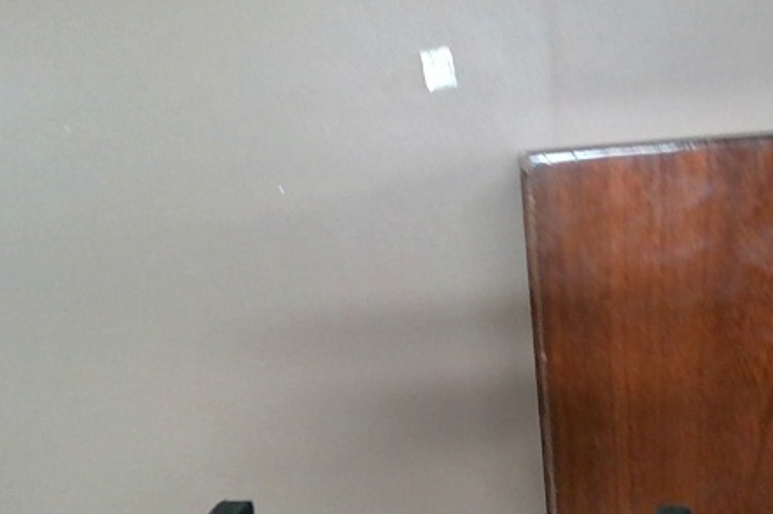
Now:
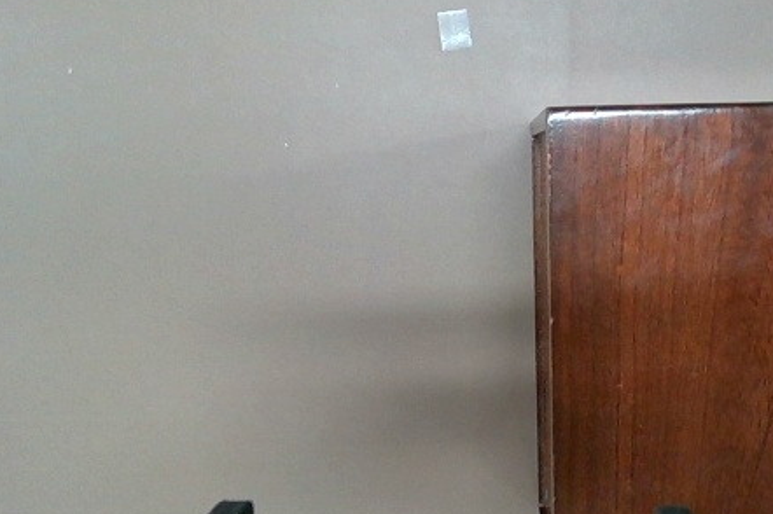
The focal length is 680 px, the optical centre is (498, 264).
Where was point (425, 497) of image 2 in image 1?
out of view
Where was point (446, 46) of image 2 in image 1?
[432, 85]
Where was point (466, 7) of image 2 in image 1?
[448, 47]
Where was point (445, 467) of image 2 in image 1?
[453, 495]
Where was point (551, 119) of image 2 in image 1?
[532, 162]
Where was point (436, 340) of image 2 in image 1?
[438, 370]
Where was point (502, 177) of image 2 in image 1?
[494, 209]
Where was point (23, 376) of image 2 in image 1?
[38, 428]
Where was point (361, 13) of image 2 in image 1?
[347, 58]
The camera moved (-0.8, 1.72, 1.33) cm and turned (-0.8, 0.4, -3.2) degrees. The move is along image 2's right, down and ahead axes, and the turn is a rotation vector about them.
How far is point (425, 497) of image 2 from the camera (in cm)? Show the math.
Same point in image 1: out of view, so can't triangulate
Depth by eye ≈ 61.0 cm
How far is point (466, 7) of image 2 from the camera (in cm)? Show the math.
Same point in image 1: (448, 47)
Lens distortion: small
Without the rotation = (448, 47) rotated by (0.8, -0.4, 3.2) degrees = (456, 34)
Parallax in y = 34 − 7 = 27 px
Pixels from centre = 34 − 264 = -230 px
Depth = (focal length × move down − pixels from centre × move ahead) ÷ parallax = (680 × 1.72 − (-230) × 1.33) ÷ 27 = (1169.6 − (-305.9)) ÷ 27 = 1475.5 ÷ 27 = 54.6 cm
